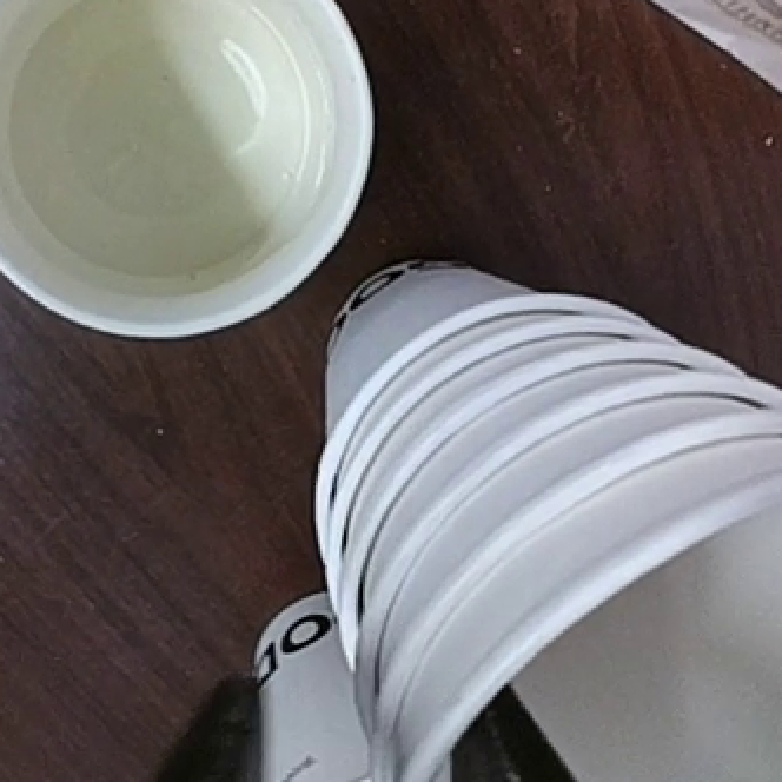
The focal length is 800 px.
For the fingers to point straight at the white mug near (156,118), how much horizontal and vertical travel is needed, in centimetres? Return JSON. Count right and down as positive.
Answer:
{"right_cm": -5.9, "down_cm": -4.1}
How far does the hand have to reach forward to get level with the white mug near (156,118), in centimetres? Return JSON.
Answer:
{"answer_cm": 16.6}
